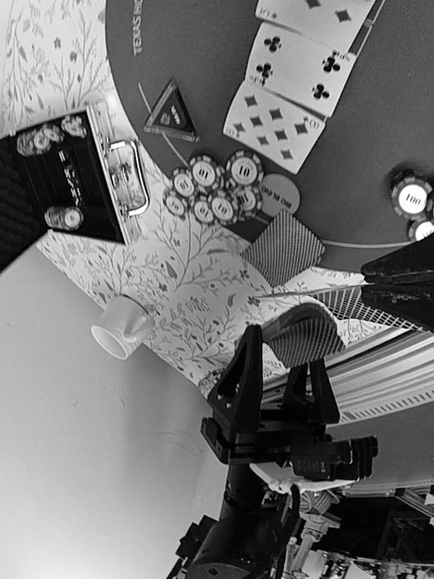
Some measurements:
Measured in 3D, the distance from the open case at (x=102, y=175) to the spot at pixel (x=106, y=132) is 56 millimeters.
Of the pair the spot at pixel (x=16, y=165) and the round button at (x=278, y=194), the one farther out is the spot at pixel (x=16, y=165).
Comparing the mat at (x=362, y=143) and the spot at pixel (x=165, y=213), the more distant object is the spot at pixel (x=165, y=213).
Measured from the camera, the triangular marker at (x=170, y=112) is 284 millimeters away.
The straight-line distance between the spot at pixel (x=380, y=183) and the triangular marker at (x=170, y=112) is 219 millimeters.
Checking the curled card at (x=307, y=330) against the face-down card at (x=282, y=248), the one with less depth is the curled card.
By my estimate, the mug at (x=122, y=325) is 541 millimeters from the camera.
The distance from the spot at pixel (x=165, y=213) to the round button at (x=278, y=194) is 165 millimeters.
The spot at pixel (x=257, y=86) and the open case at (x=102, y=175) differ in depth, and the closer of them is the spot at pixel (x=257, y=86).
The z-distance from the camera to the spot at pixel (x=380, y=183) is 240 millimeters.
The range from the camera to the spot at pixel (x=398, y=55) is 161 millimeters.
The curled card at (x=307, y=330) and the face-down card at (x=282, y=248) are 152 millimeters apart.
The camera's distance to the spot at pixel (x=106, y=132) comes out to 332 millimeters.
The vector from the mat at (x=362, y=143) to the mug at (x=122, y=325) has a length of 473 millimeters.
